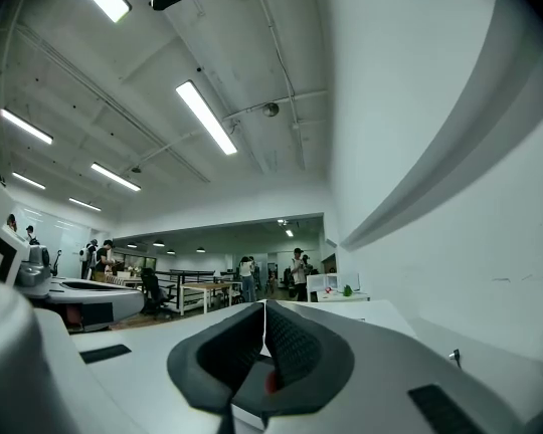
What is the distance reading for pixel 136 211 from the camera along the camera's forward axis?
4341 millimetres

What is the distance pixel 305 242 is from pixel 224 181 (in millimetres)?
2949

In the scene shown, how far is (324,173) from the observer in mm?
2953

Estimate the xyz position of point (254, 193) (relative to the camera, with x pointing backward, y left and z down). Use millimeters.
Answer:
(-3248, 357, -512)

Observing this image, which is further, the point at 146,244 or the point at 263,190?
the point at 146,244

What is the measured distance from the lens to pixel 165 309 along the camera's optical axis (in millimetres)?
2812

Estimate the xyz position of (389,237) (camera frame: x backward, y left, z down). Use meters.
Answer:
(-1.051, -0.953, 0.156)

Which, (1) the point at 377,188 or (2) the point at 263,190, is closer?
(1) the point at 377,188

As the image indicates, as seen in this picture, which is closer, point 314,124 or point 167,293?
point 314,124

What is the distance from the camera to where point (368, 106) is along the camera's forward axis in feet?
2.484

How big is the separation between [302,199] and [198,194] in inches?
102.73

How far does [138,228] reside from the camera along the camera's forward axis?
13.264 ft

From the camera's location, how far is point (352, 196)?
4.849ft

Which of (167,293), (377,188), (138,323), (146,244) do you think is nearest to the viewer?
(377,188)

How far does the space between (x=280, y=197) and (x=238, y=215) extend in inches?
37.25

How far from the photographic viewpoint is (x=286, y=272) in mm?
4667

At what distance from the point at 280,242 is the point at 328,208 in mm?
2302

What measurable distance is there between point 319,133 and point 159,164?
3544 millimetres

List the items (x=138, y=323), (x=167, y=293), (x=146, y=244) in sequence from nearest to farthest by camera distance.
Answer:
(x=138, y=323), (x=167, y=293), (x=146, y=244)

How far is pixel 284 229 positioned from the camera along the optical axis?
4.774m

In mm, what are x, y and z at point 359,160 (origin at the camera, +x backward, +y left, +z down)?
(-1130, -724, -473)

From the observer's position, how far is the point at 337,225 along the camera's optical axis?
8.218ft

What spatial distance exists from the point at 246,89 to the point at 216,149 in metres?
1.313
